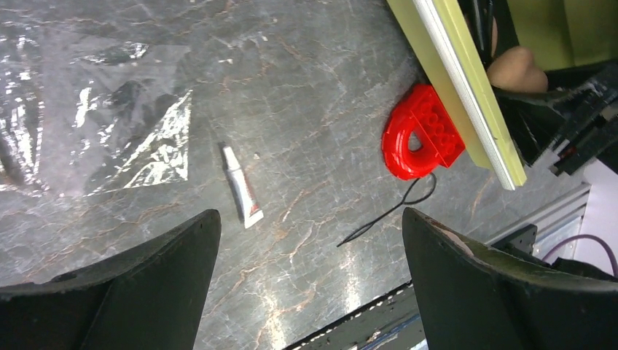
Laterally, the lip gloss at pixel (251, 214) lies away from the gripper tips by 5 centimeters to the left.
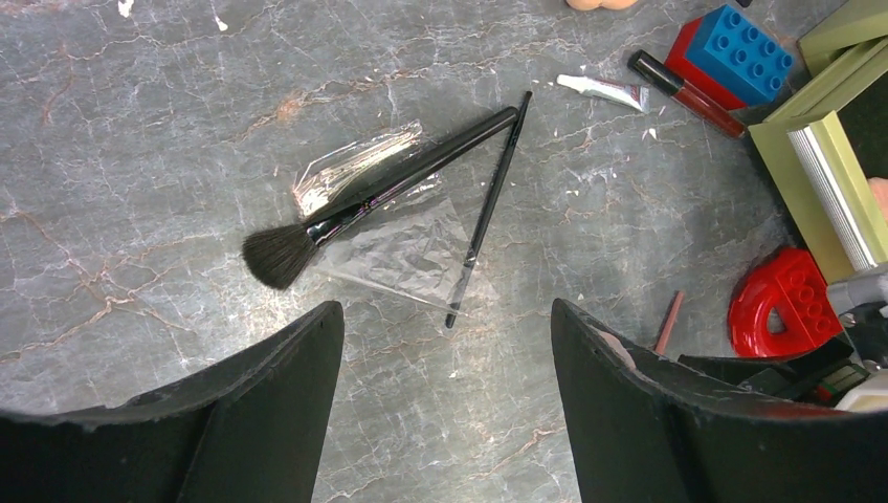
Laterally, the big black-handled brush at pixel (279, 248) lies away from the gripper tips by 10 centimeters to the left.
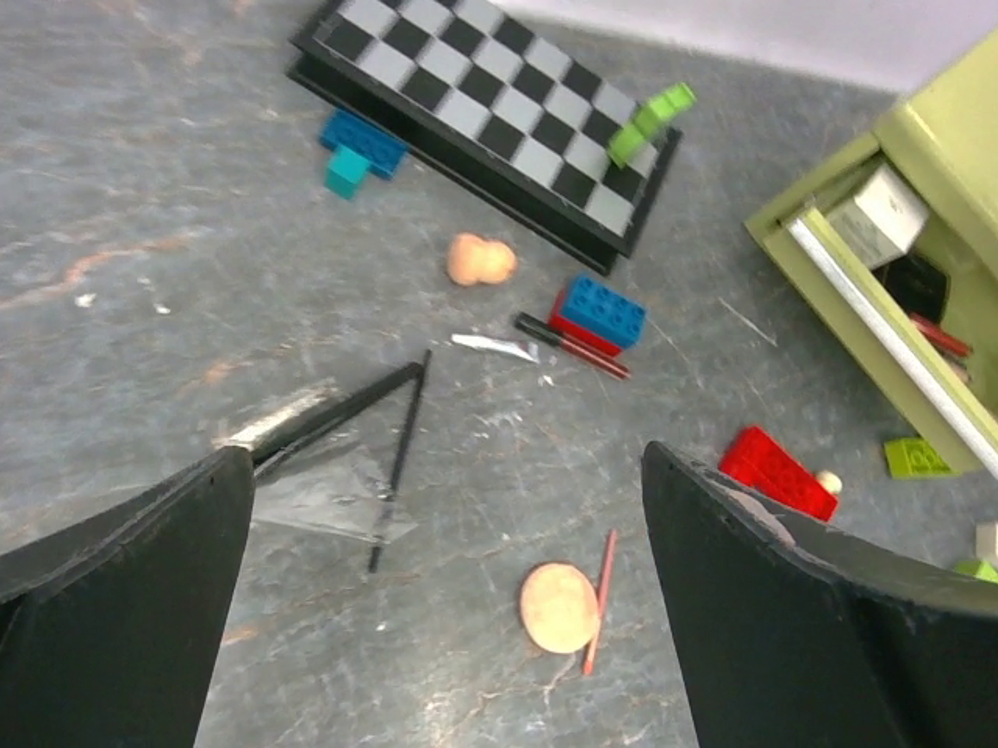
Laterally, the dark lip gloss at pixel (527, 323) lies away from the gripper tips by 6 centimeters to the right.
